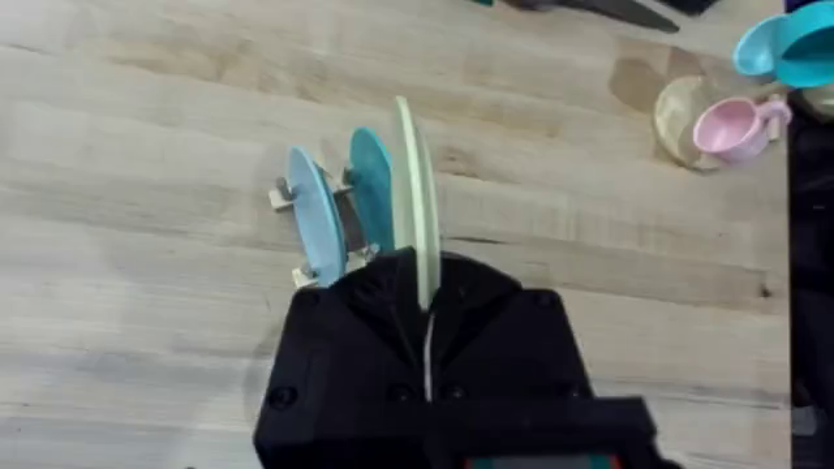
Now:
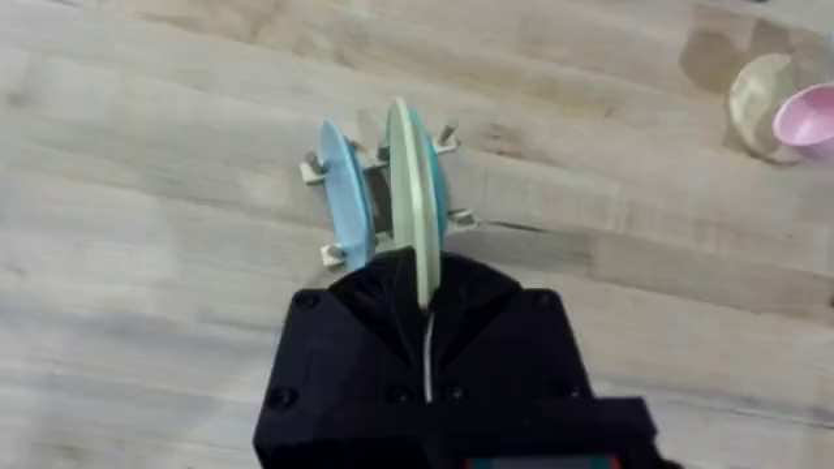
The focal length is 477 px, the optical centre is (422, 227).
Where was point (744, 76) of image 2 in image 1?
[665, 96]
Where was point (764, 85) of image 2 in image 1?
[682, 103]
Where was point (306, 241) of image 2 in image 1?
[276, 266]
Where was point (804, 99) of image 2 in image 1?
[716, 112]
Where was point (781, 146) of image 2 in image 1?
[702, 155]
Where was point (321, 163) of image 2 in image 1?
[289, 189]
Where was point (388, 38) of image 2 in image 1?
[346, 73]
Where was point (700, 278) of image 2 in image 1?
[645, 277]
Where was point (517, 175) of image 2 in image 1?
[473, 192]
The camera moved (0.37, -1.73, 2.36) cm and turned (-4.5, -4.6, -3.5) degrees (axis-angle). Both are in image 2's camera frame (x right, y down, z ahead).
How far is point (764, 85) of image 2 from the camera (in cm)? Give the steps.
In image 1: (682, 103)
Lens distortion: small
With the camera's turn undone = (682, 103) rotated by (4.5, 4.6, 3.5) degrees = (750, 73)
Shift in x = 750 - 764 = -14 px
Pixels from centre = 750 - 422 = 328 px
Depth = (focal length × move right - pixels from centre × move ahead) / shift = (477 × 0.37 - 328 × 2.36) / (-14) = (176.49 - 774.08) / (-14) = -597.59 / (-14) = 42.7 cm
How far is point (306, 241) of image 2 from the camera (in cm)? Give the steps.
In image 1: (276, 266)
Lens distortion: small
With the camera's turn undone = (276, 266) rotated by (4.5, 4.6, 3.5) degrees = (316, 220)
Shift in y = 220 - 241 = -21 px
Pixels from centre = 220 - 227 = -7 px
Depth = (focal length × move down - pixels from centre × move ahead) / shift = (477 × (-1.73) - (-7) × 2.36) / (-21) = (-825.21 - (-16.52)) / (-21) = -808.69 / (-21) = 38.5 cm
